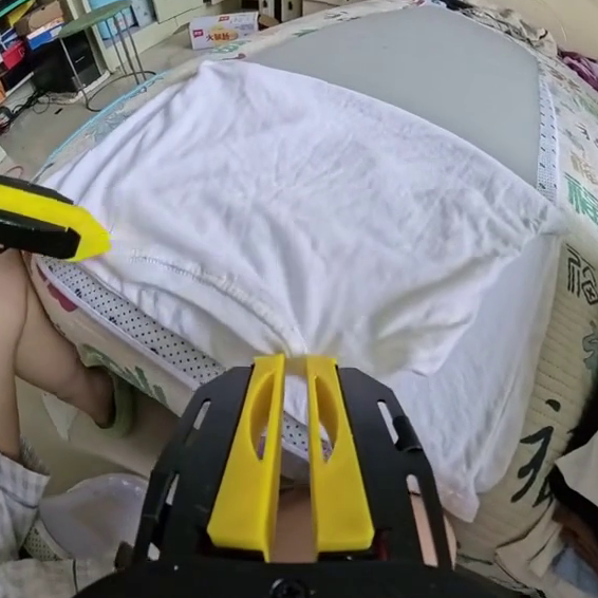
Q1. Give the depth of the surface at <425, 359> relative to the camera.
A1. About 18.6 cm.

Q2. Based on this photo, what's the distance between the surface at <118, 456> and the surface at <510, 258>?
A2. About 91.3 cm.

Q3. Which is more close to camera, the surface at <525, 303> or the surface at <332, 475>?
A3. The surface at <332, 475>.

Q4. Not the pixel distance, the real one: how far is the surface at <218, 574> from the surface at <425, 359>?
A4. About 17.9 cm.

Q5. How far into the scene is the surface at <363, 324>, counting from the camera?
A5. About 21.8 cm.

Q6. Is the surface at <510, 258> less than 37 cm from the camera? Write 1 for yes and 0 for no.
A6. 1

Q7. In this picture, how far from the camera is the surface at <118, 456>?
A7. About 63.4 cm.

